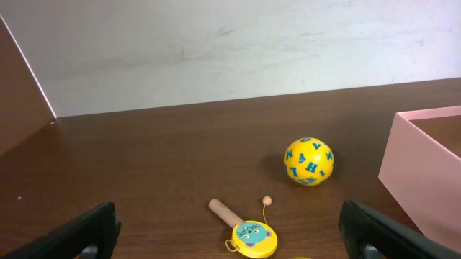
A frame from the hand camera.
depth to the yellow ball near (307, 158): 31 centimetres
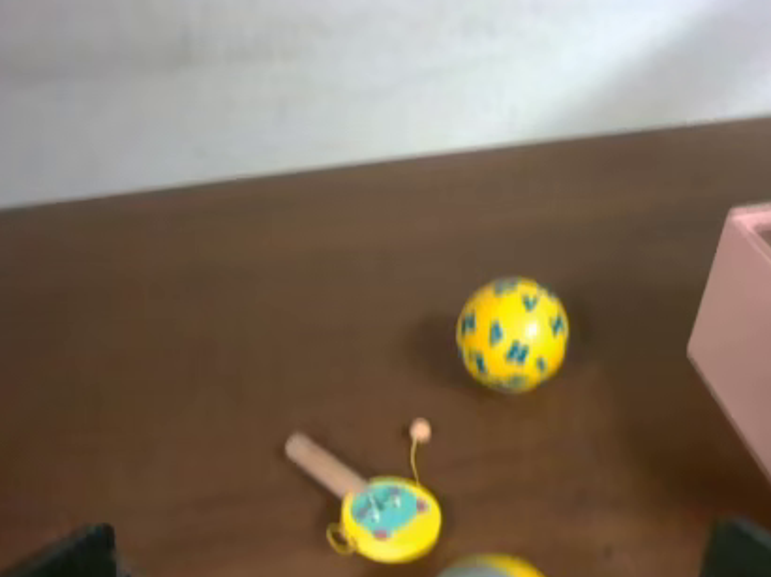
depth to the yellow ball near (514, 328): 34 centimetres
